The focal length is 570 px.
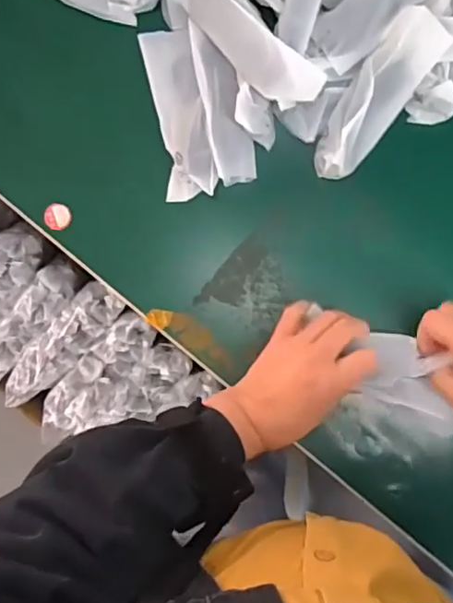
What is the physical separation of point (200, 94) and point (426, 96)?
19.8 centimetres

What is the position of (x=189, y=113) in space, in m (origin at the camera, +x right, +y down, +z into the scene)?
(-0.032, -0.166, 0.510)

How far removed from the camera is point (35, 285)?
0.839 metres

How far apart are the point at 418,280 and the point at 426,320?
235 millimetres

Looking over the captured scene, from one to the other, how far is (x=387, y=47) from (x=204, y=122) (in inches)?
6.47

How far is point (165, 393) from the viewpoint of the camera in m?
0.821

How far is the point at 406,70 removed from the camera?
1.555ft

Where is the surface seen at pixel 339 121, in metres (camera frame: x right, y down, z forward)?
(0.097, -0.155, 0.492)

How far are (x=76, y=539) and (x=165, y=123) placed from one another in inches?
14.18

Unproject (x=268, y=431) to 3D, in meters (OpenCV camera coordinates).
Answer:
(0.032, 0.101, 0.439)

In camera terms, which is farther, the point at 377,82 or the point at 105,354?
the point at 105,354

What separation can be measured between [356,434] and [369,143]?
258mm

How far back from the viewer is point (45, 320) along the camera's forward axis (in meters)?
0.834

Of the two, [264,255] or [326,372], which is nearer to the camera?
[326,372]

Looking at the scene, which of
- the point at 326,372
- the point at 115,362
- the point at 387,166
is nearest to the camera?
the point at 326,372

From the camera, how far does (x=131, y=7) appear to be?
516 millimetres

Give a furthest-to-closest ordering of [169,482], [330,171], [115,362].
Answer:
1. [115,362]
2. [330,171]
3. [169,482]

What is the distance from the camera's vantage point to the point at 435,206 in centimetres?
65.4

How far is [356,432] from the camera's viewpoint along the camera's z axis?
0.504 meters

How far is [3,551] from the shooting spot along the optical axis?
32.4 centimetres

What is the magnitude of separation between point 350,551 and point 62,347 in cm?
55.0

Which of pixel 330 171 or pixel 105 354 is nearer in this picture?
pixel 330 171

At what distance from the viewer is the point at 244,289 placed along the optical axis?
521 millimetres
